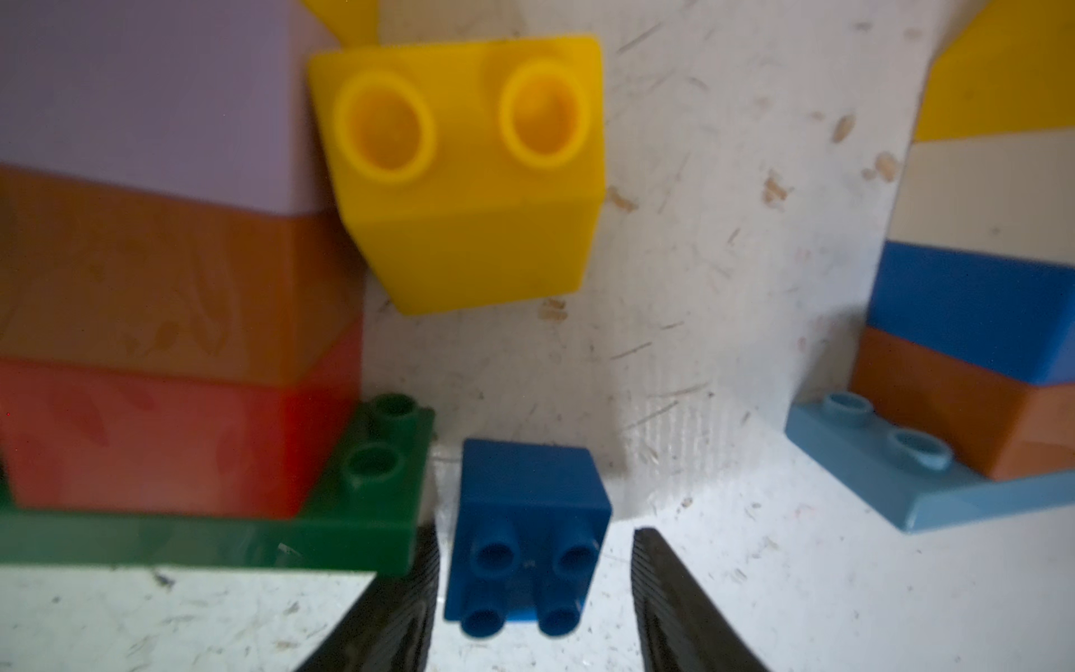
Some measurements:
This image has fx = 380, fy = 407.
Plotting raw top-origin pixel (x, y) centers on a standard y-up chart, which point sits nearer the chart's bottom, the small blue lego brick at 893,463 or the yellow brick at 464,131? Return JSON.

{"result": "the yellow brick"}

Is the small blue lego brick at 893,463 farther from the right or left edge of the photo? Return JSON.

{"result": "left"}

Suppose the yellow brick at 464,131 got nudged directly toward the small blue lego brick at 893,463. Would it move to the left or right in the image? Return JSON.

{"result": "right"}

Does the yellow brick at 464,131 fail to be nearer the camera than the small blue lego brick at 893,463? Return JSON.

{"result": "no"}

